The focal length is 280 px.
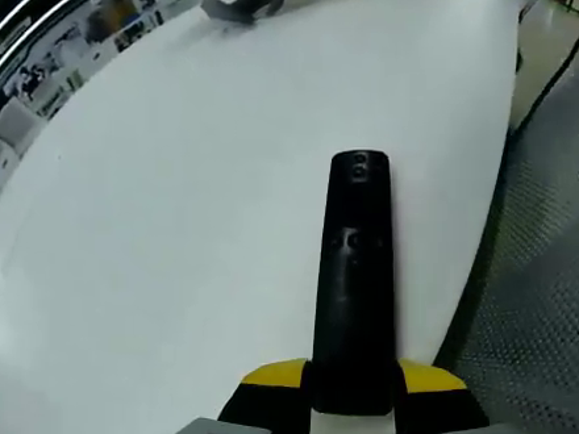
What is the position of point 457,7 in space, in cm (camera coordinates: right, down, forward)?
(30.2, -43.4, 36.4)

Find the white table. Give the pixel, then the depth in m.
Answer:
(158, 213), 0.211 m

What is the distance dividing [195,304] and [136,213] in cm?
11.2

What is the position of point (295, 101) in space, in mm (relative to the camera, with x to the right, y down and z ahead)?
(2, -106, 244)

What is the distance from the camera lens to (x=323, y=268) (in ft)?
0.414

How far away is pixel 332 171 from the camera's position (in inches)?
6.06

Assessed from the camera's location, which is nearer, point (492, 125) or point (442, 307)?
point (442, 307)

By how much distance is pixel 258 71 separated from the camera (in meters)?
0.300

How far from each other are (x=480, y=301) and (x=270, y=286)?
11.8 cm

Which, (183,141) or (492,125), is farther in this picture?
(183,141)

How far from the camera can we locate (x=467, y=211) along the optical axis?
0.144 m

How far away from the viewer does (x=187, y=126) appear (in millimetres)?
269

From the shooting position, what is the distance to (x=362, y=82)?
24.1 centimetres

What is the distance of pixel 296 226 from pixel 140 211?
0.481ft

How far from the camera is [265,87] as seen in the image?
273 mm

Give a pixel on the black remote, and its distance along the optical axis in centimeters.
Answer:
(353,279), 11.6 centimeters

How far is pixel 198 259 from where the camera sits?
17.8 cm

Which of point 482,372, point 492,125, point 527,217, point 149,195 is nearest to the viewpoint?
point 482,372

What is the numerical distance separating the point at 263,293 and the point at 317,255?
0.038 meters
